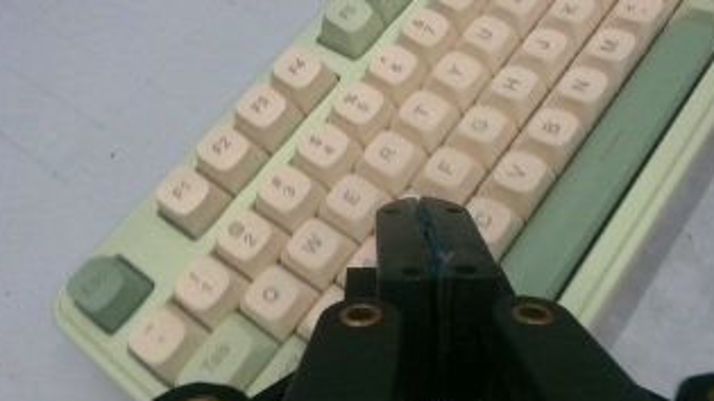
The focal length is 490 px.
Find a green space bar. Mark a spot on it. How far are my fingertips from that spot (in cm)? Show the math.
Where the fingertips would meet: at (414, 251), depth ≈ 10.8 cm
Green space bar: at (542, 257), depth ≈ 13.5 cm
Forward = object depth - fingertip depth = 13.5 - 10.8 = 2.7 cm
Right of the fingertips ≈ 3.7 cm
Down from the fingertips ≈ 0.0 cm
Distance = √(forward² + right² + down²) = √(2.7² + 3.7² + 0.0²) = 4.6 cm
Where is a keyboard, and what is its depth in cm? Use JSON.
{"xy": [524, 107], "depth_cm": 15.6}
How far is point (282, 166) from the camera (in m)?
0.154
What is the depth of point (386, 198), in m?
0.152
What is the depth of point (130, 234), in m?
0.161
